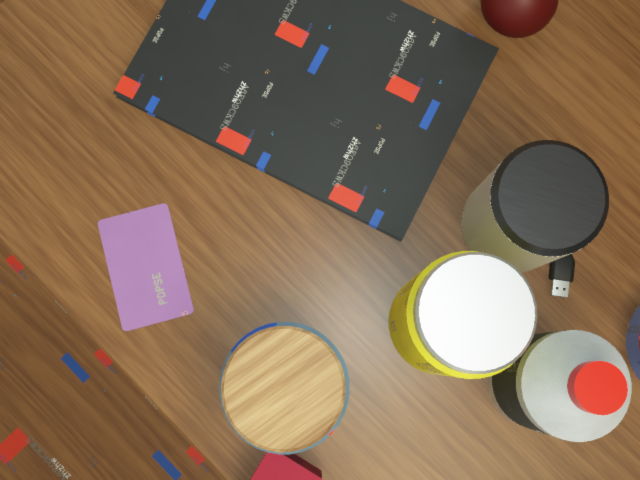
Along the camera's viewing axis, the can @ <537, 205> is 19 inches out.
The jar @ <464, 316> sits 18 inches from the camera.
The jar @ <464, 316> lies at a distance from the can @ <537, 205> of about 4 inches.
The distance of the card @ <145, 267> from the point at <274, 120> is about 6 inches.
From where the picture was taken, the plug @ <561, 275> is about 23 inches away.
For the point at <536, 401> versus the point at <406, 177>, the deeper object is the point at <406, 177>.
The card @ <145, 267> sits 23 inches from the camera.
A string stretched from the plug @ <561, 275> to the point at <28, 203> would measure 16 inches.
